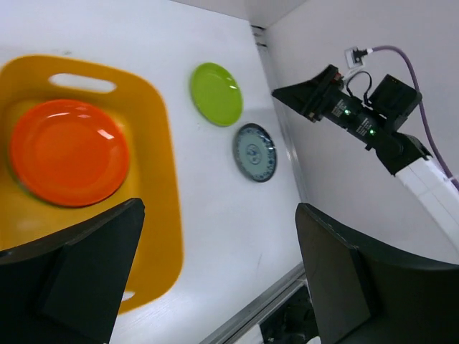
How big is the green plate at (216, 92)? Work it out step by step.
Real size ≈ 15.0 cm
Opposite edges: (198, 66), (235, 122)
Size in pixels = sqrt((235 - 198)^2 + (122 - 66)^2) = 67 px
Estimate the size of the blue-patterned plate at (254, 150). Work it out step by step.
Real size ≈ 14.8 cm
Opposite edges: (242, 126), (268, 179)
Size in pixels = sqrt((268 - 242)^2 + (179 - 126)^2) = 59 px
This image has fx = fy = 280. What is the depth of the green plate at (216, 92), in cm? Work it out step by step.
Distance = focal length * real size / size in pixels = 280 * 15.0 / 67 = 62.7 cm
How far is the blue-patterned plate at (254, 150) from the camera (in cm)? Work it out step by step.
Distance = focal length * real size / size in pixels = 280 * 14.8 / 59 = 70.2 cm
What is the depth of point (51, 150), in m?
0.376
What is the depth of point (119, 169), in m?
0.423
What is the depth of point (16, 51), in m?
0.405
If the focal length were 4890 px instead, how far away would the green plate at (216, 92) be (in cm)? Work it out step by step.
Distance = focal length * real size / size in pixels = 4890 * 15.0 / 67 = 1094.8 cm
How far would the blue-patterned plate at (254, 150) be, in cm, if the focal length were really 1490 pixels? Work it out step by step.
Distance = focal length * real size / size in pixels = 1490 * 14.8 / 59 = 373.8 cm
